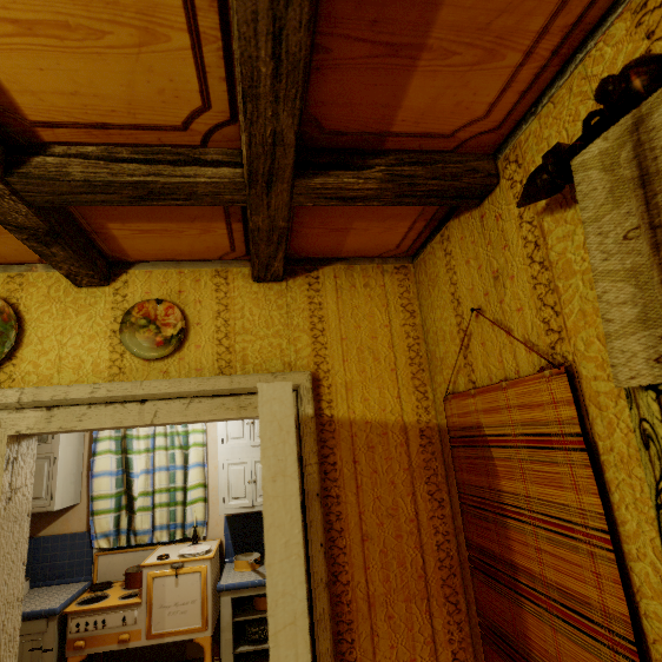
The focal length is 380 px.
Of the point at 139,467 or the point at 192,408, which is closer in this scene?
the point at 192,408

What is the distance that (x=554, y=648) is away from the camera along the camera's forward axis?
1128 mm

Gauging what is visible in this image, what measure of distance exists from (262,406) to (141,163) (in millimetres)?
899

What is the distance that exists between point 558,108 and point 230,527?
4.24 m

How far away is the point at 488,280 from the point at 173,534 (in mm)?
3892

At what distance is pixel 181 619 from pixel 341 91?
393 centimetres

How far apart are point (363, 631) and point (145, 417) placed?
4.33ft

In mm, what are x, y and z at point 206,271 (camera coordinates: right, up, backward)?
(-637, 300, -1905)

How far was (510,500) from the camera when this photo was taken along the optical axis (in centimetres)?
131

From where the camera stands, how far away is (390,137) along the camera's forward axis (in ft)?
4.10

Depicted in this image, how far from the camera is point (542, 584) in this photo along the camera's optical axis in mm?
1169

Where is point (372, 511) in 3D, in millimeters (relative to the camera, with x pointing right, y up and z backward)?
(189, -834, -1717)

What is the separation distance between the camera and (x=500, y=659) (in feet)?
4.57

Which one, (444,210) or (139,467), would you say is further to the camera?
(139,467)

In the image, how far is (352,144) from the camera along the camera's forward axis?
4.14 feet

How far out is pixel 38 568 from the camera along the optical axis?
348 cm

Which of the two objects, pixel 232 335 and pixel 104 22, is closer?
pixel 104 22

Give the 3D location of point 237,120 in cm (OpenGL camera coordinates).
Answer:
(-28, 62, -112)

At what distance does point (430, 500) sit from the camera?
1.78 meters

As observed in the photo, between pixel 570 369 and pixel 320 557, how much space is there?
3.96 ft

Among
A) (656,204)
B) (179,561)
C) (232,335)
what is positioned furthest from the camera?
(179,561)

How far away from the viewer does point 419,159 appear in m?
1.33

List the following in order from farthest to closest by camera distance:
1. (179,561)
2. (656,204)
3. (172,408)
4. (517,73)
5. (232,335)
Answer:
(179,561), (232,335), (172,408), (517,73), (656,204)
